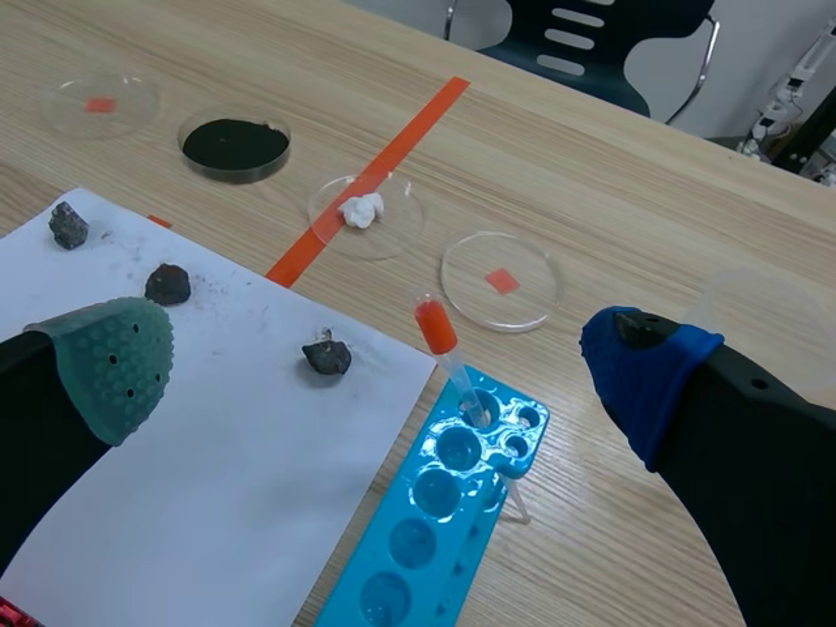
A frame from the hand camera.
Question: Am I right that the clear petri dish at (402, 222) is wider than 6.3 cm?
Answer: yep

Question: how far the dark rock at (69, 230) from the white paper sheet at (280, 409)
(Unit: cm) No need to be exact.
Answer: 19 cm

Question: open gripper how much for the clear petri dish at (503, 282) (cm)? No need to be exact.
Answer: 9 cm

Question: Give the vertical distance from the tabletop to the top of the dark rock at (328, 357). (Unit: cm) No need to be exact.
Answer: 2 cm

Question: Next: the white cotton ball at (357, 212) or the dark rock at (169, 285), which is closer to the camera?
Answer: the dark rock

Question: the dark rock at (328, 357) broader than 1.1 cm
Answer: yep

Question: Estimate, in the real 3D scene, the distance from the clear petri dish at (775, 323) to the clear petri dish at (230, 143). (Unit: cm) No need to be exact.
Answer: 46 cm

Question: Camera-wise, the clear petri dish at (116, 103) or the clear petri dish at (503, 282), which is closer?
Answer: the clear petri dish at (503, 282)

